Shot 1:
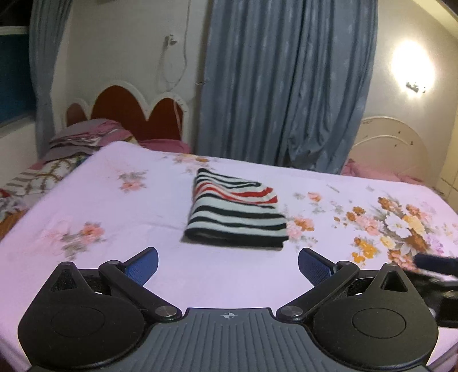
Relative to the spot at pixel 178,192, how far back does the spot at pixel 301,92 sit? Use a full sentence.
Along the viewing axis, the spot at pixel 301,92 lies beyond the spot at pixel 178,192 by 90.1 cm.
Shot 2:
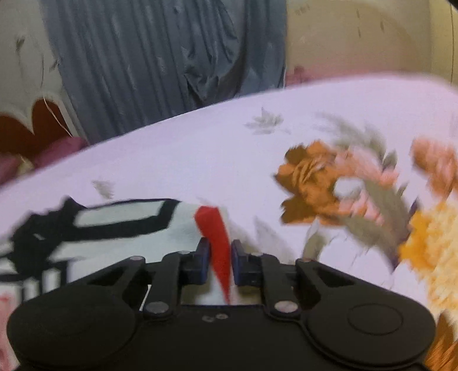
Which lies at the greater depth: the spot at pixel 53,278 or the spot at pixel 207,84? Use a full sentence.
Measured from the camera, the farther of the spot at pixel 53,278 and the spot at pixel 207,84 is the spot at pixel 207,84.
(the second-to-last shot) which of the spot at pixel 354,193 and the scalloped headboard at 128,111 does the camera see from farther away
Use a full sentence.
Between the spot at pixel 354,193 and the scalloped headboard at 128,111, the object deeper in the scene is the scalloped headboard at 128,111.
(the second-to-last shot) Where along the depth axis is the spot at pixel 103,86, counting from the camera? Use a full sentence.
The estimated depth of the spot at pixel 103,86 from the camera is 156.6 cm.
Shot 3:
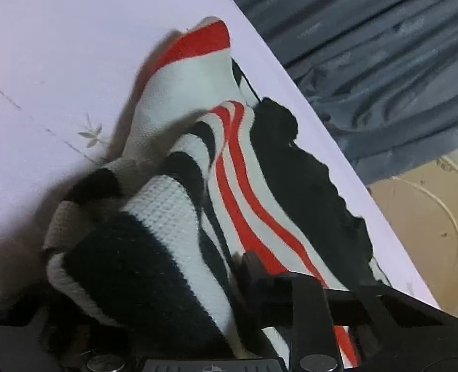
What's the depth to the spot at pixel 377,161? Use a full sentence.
From the look of it, the spot at pixel 377,161 is 152.3 cm from the camera.
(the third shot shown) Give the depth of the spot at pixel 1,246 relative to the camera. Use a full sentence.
The spot at pixel 1,246 has a depth from the camera of 8.3 cm.
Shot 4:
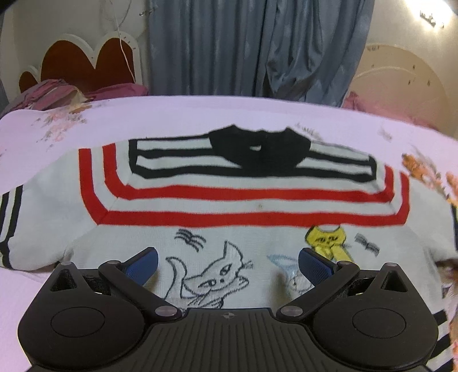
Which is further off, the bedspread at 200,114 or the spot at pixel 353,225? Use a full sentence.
Checking the bedspread at 200,114 against the spot at pixel 353,225, the farther from the camera turns out to be the bedspread at 200,114.
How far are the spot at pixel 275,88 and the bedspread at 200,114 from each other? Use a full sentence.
The segment joining the spot at pixel 275,88 and the bedspread at 200,114 has a length of 113.5 cm.
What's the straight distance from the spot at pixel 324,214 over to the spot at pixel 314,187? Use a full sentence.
Measured point to point, the spot at pixel 324,214 and the spot at pixel 314,187 are 4.3 cm apart.
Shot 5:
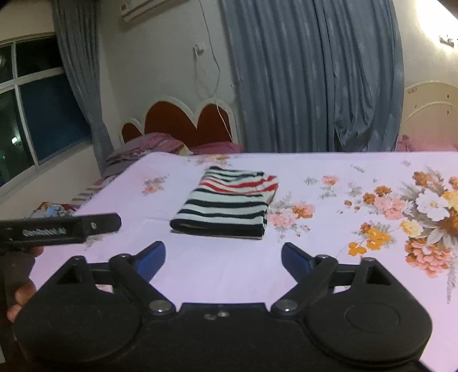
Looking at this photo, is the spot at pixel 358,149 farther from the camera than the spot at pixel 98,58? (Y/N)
N
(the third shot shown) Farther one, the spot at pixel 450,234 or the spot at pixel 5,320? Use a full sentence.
Ranking the spot at pixel 450,234 and the spot at pixel 5,320 by depth, the farther comes out as the spot at pixel 450,234.
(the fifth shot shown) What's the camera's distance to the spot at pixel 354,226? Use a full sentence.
The distance between the lens and the spot at pixel 354,226 is 43.6 cm.
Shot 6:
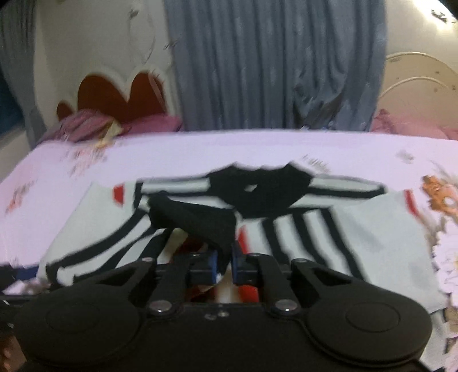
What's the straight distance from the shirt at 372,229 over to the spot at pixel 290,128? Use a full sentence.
The shirt at 372,229 and the spot at pixel 290,128 sit about 135.4 cm from each other.
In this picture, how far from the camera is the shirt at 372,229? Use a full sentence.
The depth at the shirt at 372,229 is 20.6 cm.
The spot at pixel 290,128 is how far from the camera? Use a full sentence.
The depth at the spot at pixel 290,128 is 142.3 cm.
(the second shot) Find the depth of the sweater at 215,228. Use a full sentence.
The z-distance from the camera to the sweater at 215,228 is 14.0 cm.
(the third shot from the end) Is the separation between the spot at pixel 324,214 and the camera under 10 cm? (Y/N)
N
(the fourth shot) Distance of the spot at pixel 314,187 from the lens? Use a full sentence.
Measured from the camera, the spot at pixel 314,187 is 25.6 cm away.
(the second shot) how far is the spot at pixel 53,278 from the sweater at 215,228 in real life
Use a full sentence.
The real-world distance between the sweater at 215,228 and the spot at pixel 53,278 is approximately 17.3 cm.
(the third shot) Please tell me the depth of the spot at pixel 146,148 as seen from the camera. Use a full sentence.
Seen from the camera, the spot at pixel 146,148 lies at a depth of 14.0 cm.
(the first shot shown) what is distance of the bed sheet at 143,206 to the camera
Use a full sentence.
From where the picture was taken, the bed sheet at 143,206 is about 58.3 cm away.
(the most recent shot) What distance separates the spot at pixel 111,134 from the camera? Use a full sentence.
The range from the camera to the spot at pixel 111,134 is 140.0 cm.
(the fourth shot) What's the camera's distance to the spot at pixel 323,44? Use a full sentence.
The spot at pixel 323,44 appears at a camera distance of 96.1 cm.
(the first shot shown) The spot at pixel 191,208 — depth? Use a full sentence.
The depth at the spot at pixel 191,208 is 60.9 cm.
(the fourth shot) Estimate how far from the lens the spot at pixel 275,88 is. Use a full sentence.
Seen from the camera, the spot at pixel 275,88 lies at a depth of 127.7 cm.
